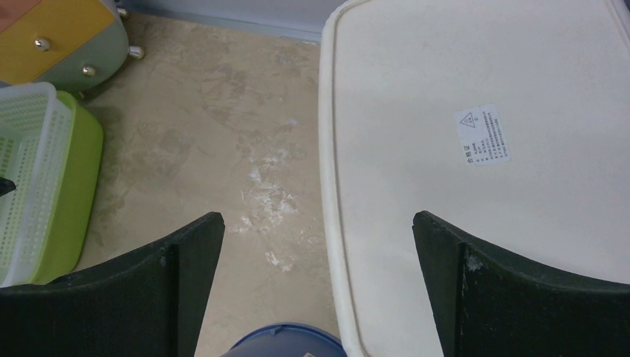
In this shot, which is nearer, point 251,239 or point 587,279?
point 587,279

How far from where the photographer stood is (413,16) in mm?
286

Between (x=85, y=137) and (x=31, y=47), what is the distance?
0.518ft

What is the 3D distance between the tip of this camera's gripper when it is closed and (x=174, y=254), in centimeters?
6.7

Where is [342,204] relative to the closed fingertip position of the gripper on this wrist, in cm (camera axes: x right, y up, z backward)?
(1.8, -0.2, -10.9)

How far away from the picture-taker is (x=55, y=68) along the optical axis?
1.846 feet

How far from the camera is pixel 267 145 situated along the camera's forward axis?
1.690 ft

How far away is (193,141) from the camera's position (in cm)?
55.8

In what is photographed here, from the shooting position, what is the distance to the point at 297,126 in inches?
20.01

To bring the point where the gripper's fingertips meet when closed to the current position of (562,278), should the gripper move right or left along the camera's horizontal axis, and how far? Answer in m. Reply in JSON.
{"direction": "right", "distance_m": 0.057}

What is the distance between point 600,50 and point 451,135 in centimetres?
12.3

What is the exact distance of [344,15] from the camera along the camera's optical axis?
304mm

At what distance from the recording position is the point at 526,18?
0.257 m

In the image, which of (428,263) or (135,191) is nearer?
(428,263)

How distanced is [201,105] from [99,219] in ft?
0.909

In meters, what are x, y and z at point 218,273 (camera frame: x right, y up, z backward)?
(-0.154, -0.137, -0.484)

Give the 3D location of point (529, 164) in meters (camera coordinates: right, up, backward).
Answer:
(0.150, 0.013, -0.228)

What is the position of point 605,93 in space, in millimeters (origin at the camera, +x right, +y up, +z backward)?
(203, 64, -226)

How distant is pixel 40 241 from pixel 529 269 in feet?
2.099

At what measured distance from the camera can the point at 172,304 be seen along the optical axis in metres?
0.098

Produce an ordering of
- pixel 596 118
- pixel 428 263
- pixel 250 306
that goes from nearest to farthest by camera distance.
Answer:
pixel 428 263
pixel 596 118
pixel 250 306

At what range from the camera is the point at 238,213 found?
0.500 meters

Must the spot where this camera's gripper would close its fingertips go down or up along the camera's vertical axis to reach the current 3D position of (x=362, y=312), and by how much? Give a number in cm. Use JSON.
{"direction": "down", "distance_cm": 7.9}

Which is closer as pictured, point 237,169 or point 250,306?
point 250,306

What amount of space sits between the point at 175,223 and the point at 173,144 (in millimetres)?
143

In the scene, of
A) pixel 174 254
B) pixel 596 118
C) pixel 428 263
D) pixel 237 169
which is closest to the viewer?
pixel 174 254

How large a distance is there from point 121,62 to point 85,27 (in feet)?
0.287
